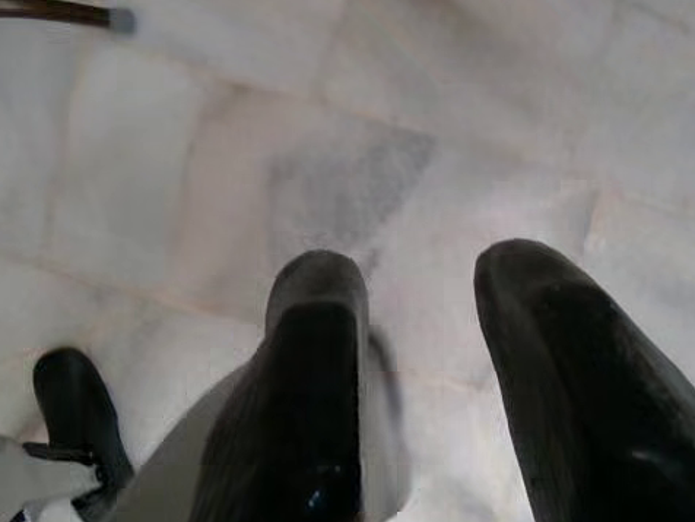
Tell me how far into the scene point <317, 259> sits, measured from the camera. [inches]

3.9 inches, roughly.

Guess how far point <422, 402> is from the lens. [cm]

Close to 65.0 centimeters.

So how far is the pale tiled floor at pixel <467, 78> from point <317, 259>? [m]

Around 0.598 meters, point to point.

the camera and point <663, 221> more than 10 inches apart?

yes

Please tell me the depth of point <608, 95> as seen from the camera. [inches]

It's roughly 24.8 inches from the lens.

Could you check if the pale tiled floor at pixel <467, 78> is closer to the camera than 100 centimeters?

yes

